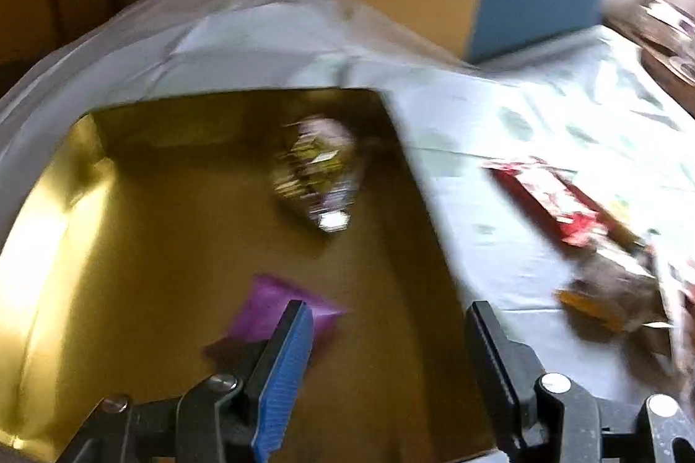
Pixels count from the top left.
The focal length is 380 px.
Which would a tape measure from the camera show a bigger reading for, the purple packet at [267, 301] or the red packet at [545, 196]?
the red packet
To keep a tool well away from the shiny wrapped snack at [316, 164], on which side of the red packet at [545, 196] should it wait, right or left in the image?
right
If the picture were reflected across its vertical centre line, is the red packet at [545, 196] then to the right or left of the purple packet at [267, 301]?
left
